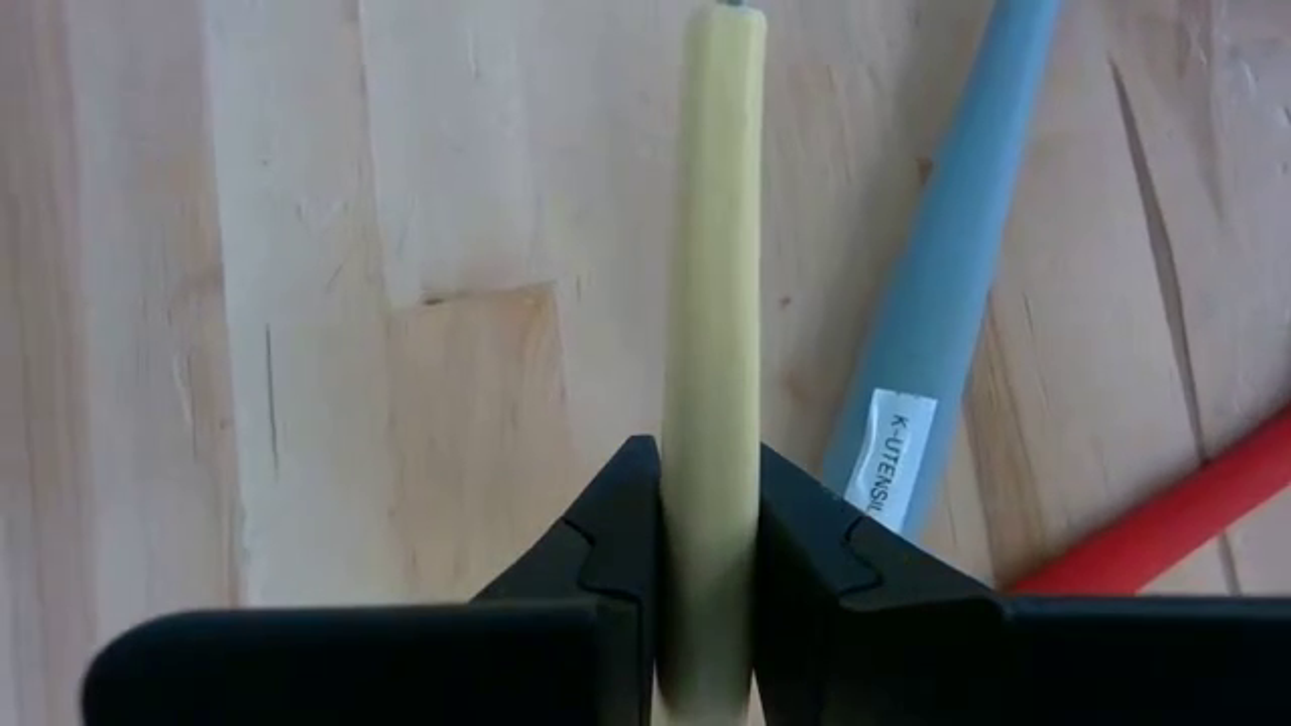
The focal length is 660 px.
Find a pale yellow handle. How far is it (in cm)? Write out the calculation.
Position in the image: (711, 406)
Edges: (669, 363), (757, 366)
Size in pixels = √((757 − 669)² + (366 − 363)²) = 88 px
Real size ≈ 1.1 cm
Depth = focal length × real size / size in pixels = 660 × 1.1 / 88 = 8.3 cm
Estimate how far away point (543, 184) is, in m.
0.161
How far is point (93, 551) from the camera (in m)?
0.173
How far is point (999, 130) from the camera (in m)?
0.132
